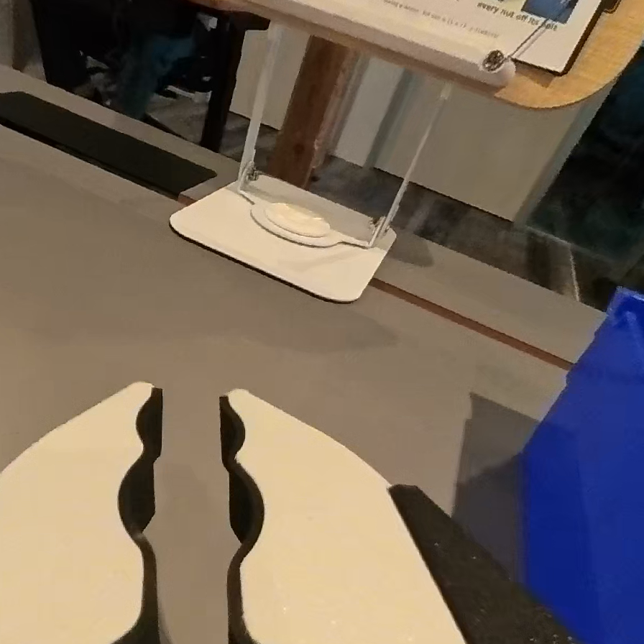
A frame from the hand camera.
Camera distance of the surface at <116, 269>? 390 millimeters
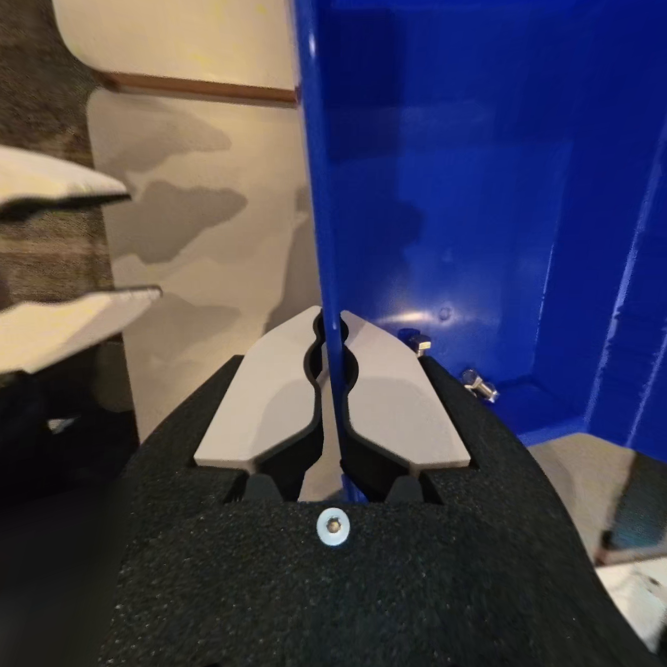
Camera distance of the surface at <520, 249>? 201 millimeters
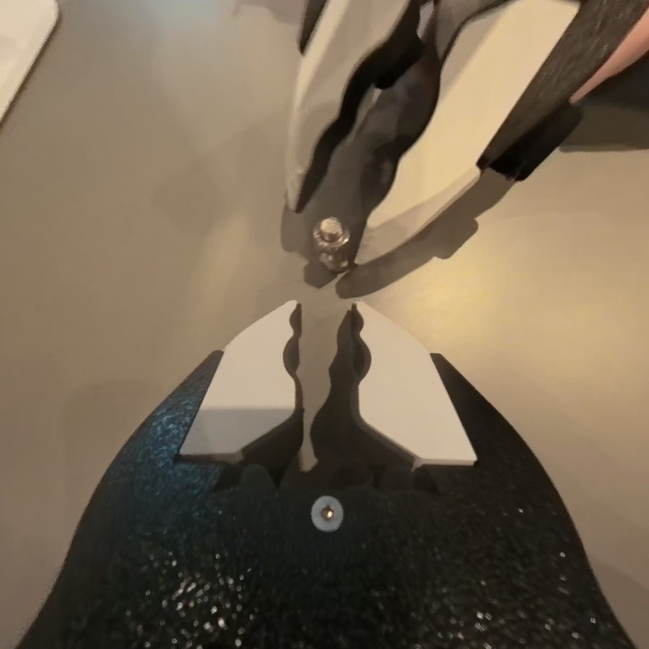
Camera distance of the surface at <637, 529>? 119 millimeters
